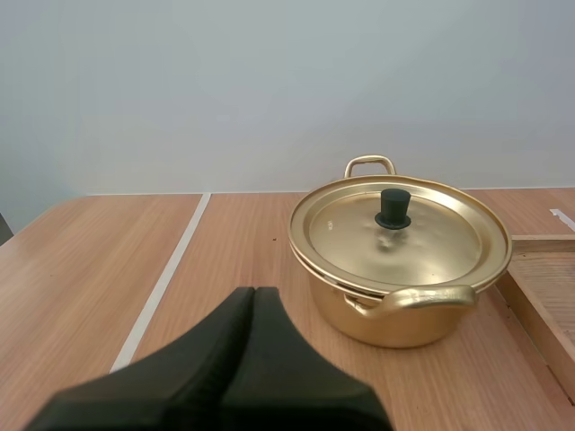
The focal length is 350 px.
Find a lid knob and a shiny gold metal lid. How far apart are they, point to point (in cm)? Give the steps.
Lid knob: pixel (393, 219), depth ≈ 26.8 cm
Shiny gold metal lid: pixel (454, 242), depth ≈ 25.8 cm
Gap across the image ≈ 4.6 cm
Depth gap = 26.8 - 25.8 = 1.0 cm
Distance = √(gap across the image² + depth gap²) = √(4.6² + 1.0²) = 4.7 cm
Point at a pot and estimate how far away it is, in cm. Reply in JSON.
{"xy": [400, 251], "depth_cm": 24.8}
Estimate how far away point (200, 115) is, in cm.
44.3
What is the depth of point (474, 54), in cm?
39.5
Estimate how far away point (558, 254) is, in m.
0.339
